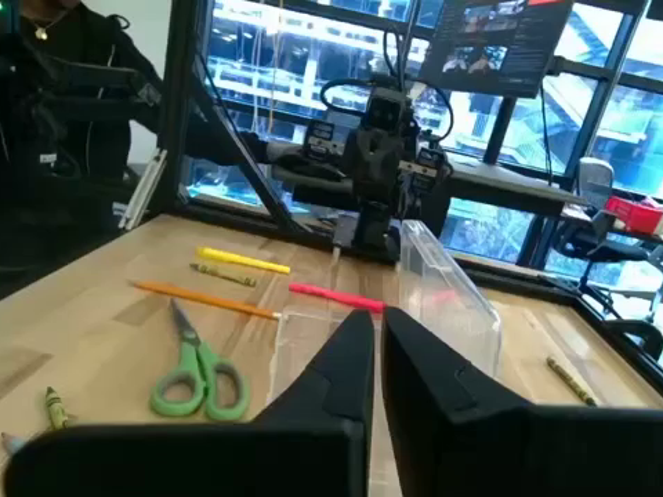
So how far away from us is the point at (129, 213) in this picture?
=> 677 millimetres
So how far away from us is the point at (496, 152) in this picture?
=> 1524 millimetres
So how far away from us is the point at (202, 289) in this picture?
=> 537 millimetres
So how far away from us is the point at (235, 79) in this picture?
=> 3550 millimetres
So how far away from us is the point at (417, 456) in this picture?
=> 70 millimetres
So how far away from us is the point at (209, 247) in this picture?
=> 666 millimetres
